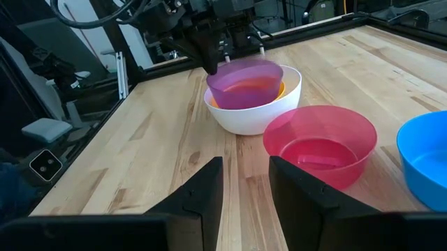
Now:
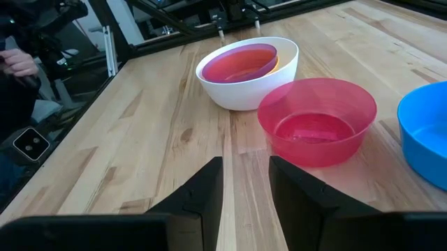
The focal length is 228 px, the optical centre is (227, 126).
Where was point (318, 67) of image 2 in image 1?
[320, 93]
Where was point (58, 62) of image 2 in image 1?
[71, 85]
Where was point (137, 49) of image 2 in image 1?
[146, 73]
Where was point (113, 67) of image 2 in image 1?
[124, 90]
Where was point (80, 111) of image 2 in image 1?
[92, 133]
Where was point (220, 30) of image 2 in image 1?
[226, 56]
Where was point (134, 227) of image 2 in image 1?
on the gripper
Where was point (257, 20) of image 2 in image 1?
[262, 47]
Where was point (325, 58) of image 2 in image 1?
[328, 84]
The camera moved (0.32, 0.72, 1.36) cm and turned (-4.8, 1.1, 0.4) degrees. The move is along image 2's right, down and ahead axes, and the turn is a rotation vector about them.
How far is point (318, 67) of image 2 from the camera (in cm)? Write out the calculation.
Match in image 1: (320, 93)
Lens distortion: small
With the camera's turn undone = (320, 93) rotated by (4.8, -1.1, -0.4) degrees = (316, 73)
Disparity in y = 73 - 67 = 6 px, too small to triangulate
Depth ≈ 38.9 cm
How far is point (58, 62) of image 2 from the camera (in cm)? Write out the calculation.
Match in image 1: (71, 85)
Lens distortion: small
With the camera's turn undone = (71, 85) rotated by (4.8, -1.1, -0.4) degrees = (61, 65)
Disparity in x = 61 - 58 = 3 px, too small to triangulate
Depth ≈ 69.3 cm
